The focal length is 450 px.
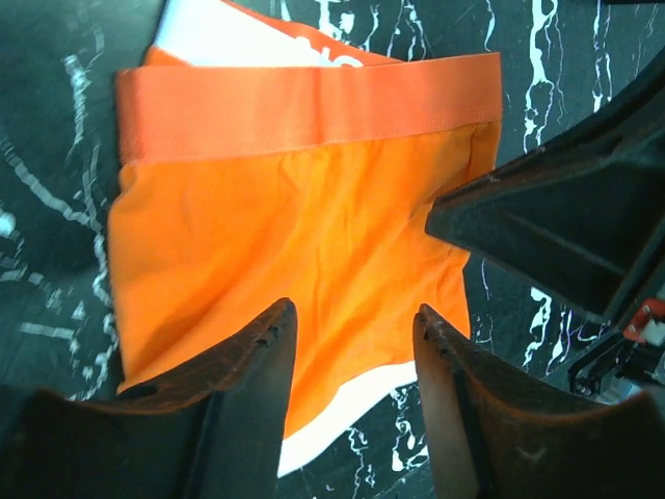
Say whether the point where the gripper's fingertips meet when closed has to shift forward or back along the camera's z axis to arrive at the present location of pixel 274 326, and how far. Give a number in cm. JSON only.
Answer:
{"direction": "back", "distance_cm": 3.6}

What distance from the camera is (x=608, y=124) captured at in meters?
0.15

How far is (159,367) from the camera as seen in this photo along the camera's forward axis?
0.613 ft

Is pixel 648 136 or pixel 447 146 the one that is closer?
pixel 648 136

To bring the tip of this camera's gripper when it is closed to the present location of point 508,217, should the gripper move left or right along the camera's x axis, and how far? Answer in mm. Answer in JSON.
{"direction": "right", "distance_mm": 62}

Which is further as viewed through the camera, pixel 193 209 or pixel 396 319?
pixel 396 319

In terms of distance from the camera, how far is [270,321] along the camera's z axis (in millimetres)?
119

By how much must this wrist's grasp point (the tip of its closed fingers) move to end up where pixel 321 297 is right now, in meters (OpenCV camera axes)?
(-0.012, 0.004, 0.066)

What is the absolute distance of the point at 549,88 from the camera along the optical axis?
25.9cm

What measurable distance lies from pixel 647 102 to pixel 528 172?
4.2 cm

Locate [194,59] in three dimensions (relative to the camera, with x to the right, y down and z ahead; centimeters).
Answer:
(-4.7, -6.5, 15.8)

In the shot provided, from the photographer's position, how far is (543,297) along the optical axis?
13.65 inches

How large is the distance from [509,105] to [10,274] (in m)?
0.25

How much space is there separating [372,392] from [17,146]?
0.676 ft

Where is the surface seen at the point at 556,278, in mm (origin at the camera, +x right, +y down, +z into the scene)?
(87, 11, 169)

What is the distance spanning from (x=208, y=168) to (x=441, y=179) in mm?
108

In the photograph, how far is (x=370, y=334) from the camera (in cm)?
23.5

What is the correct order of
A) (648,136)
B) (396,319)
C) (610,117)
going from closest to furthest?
(648,136), (610,117), (396,319)

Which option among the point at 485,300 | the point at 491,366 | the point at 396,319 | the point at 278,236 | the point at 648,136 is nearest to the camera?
the point at 491,366

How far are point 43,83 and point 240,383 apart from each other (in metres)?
0.13

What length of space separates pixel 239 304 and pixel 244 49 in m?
0.10

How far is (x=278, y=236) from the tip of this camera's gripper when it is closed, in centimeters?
5.4

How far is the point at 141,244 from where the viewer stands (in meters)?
0.17

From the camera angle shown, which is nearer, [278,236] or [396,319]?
[278,236]

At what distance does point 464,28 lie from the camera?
0.705 ft

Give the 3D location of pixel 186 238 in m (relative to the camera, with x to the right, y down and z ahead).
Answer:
(-0.055, -0.004, 0.175)

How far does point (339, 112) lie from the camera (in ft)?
0.59
